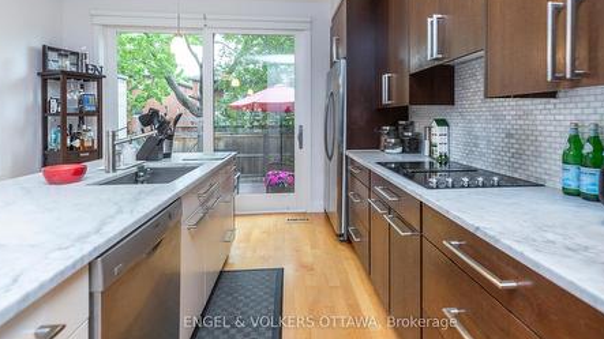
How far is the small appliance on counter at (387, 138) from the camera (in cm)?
315.2
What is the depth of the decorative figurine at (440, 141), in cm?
247.3
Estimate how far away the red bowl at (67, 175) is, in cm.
158.5
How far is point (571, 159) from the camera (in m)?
1.32
